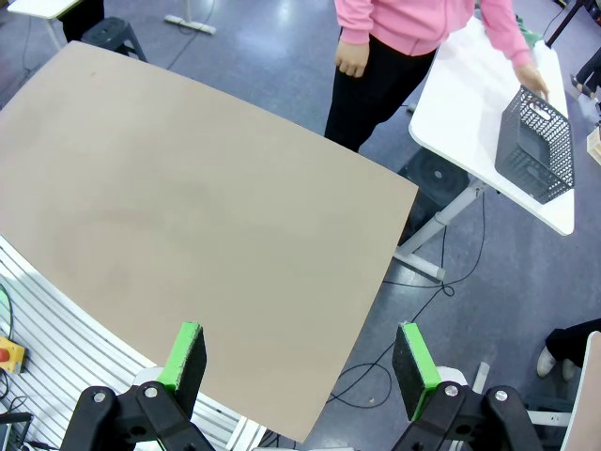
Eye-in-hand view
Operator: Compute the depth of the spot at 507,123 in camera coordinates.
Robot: 33 in
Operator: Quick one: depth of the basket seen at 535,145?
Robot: 35 in
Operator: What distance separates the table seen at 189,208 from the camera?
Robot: 26 in
